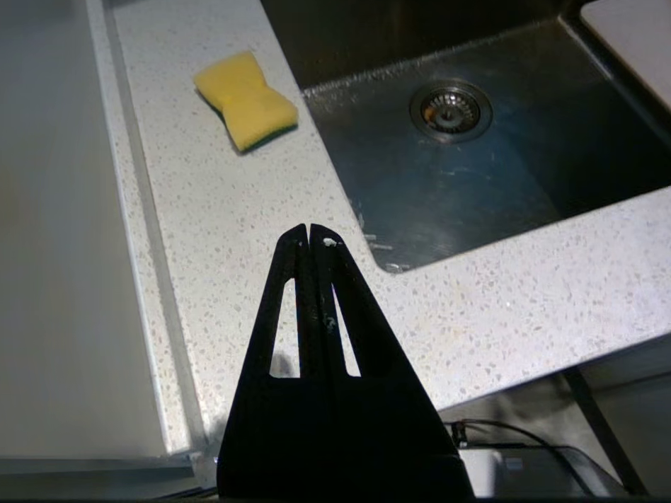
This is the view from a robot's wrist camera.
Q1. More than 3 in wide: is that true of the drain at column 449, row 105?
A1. Yes

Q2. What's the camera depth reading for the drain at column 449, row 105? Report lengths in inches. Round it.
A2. 27

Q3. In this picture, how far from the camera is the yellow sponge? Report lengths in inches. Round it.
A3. 15

